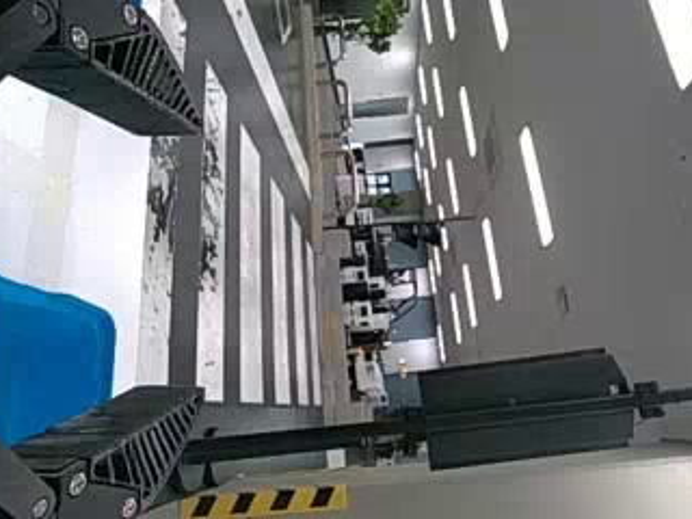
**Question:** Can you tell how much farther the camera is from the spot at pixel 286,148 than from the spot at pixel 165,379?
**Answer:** Approximately 353 cm.

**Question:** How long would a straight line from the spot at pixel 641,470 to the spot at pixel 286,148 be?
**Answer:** Approximately 489 cm.

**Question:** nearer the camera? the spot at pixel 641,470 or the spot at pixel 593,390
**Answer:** The spot at pixel 593,390.

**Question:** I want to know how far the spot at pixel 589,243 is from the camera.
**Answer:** Approximately 363 cm.

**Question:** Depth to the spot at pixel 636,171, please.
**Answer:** Approximately 286 cm.

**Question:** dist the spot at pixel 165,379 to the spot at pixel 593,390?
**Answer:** Approximately 186 cm.

